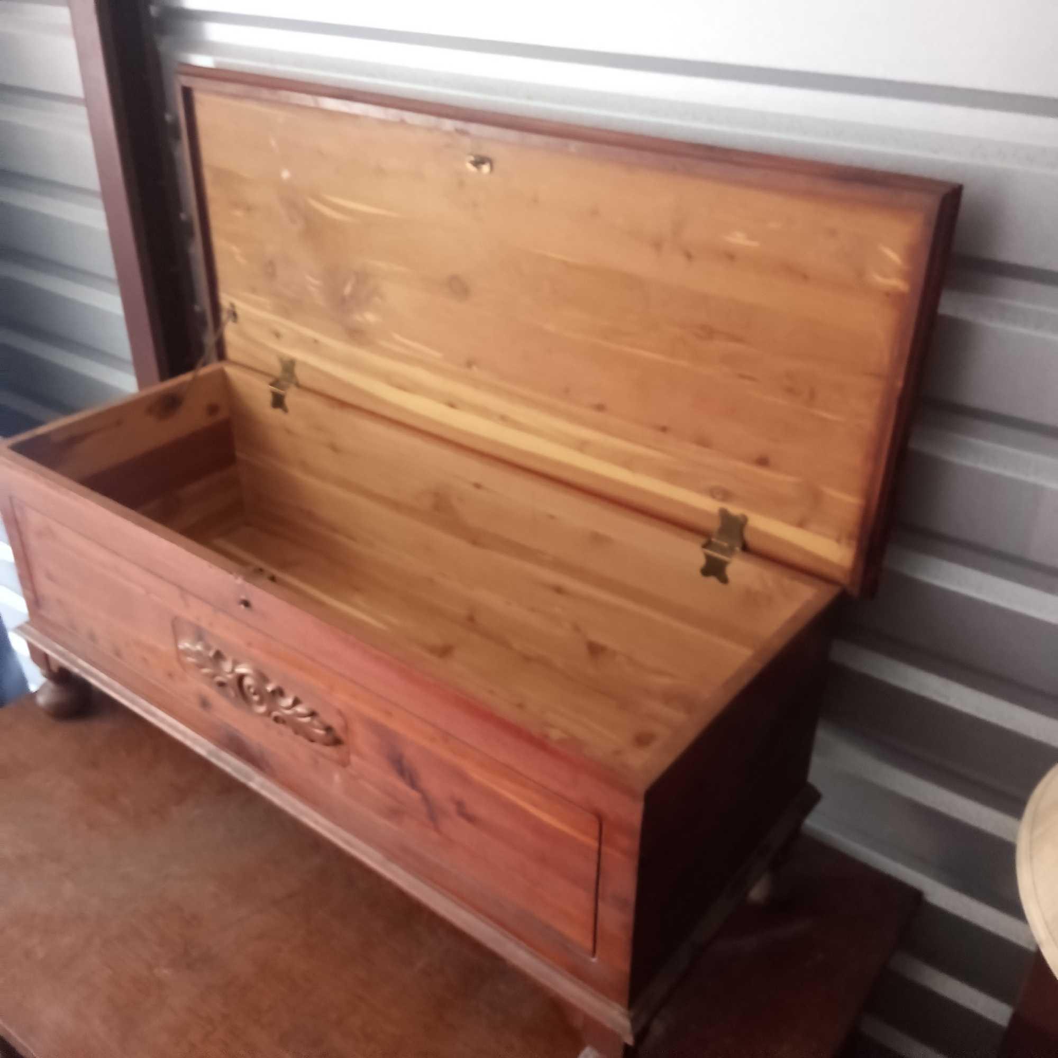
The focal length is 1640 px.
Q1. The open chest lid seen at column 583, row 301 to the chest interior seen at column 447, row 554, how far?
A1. Approximately 0.5 m

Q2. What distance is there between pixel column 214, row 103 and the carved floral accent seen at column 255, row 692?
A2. Approximately 0.8 m

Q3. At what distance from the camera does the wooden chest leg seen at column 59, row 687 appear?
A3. Approximately 2.2 m

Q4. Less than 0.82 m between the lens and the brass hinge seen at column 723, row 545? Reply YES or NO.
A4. NO

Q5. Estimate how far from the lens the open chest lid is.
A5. Approximately 2.0 m

